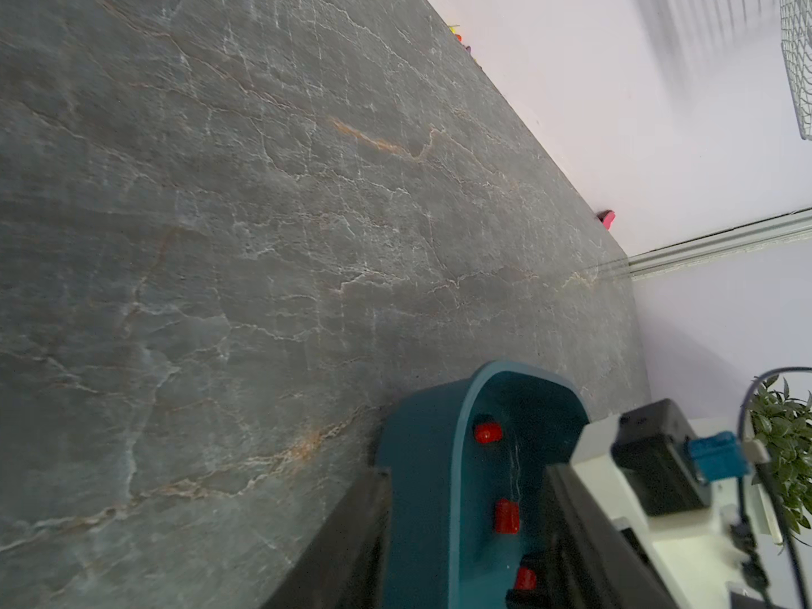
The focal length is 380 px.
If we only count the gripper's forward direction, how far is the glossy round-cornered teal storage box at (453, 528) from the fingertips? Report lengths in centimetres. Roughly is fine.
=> 2 cm.
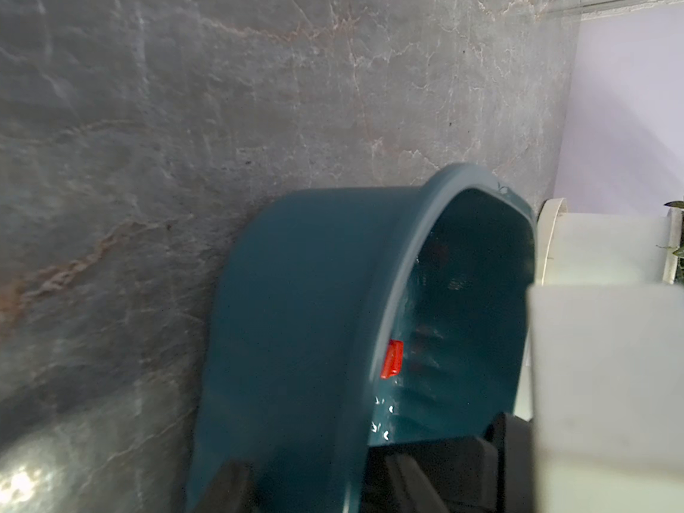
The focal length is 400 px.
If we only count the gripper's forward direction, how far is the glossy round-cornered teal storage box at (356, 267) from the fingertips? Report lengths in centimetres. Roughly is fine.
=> 2 cm.
